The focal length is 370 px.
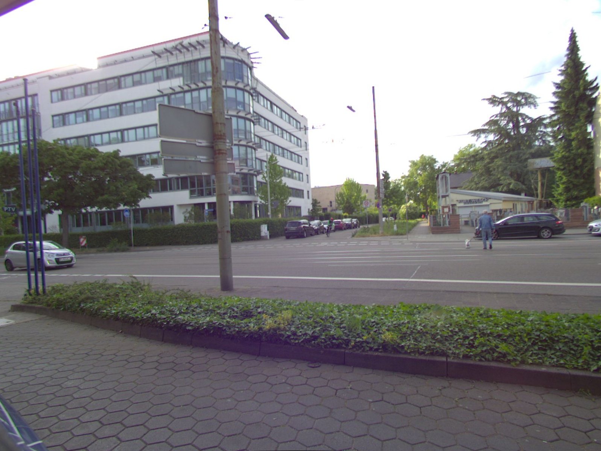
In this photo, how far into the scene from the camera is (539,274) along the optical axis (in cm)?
1008

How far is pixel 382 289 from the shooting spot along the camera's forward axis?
9356mm

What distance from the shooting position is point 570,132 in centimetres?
3761

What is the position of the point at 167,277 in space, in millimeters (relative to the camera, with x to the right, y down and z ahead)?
(-4803, 1829, 13543)

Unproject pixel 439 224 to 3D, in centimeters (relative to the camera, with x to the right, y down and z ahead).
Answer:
(1096, -6, 2960)

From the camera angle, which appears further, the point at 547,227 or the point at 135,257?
the point at 135,257

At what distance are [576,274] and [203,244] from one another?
27466 mm

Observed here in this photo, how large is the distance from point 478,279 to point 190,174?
7.70m

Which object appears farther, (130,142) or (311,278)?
(130,142)

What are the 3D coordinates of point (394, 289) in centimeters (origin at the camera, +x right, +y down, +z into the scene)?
(231, 153, 920)

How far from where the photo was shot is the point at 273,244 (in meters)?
29.7

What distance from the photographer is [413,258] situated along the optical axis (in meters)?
14.7

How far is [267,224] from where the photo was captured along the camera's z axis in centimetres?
3512

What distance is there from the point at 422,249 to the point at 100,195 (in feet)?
86.5

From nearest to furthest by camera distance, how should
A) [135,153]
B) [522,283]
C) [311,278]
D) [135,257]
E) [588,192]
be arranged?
[522,283], [311,278], [135,257], [588,192], [135,153]

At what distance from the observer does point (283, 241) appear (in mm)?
33262

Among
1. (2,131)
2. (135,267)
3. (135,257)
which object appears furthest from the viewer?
(2,131)

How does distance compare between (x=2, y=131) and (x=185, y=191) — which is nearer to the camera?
(x=185, y=191)

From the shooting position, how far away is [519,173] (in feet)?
249

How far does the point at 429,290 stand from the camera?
8272 millimetres

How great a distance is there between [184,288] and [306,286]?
3369mm

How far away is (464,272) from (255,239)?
963 inches

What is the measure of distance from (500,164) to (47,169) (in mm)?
68339
